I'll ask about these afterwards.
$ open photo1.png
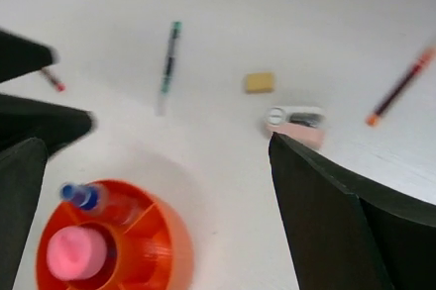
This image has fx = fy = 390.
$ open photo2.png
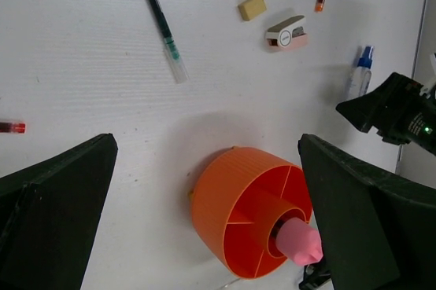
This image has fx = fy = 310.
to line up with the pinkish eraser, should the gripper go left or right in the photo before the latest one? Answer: left
